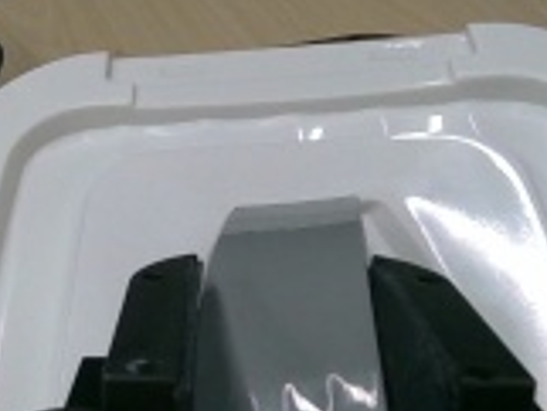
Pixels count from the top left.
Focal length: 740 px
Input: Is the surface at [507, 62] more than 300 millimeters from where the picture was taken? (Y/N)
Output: N
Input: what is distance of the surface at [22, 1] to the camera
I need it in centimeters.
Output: It's roughly 56.5 centimeters from the lens.
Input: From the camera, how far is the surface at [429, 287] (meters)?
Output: Estimated at 0.093 meters.
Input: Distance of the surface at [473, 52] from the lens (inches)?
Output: Close to 7.5 inches.
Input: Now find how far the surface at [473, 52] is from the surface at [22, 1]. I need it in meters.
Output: It comes to 0.461 meters.
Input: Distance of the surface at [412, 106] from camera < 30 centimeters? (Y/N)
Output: Y
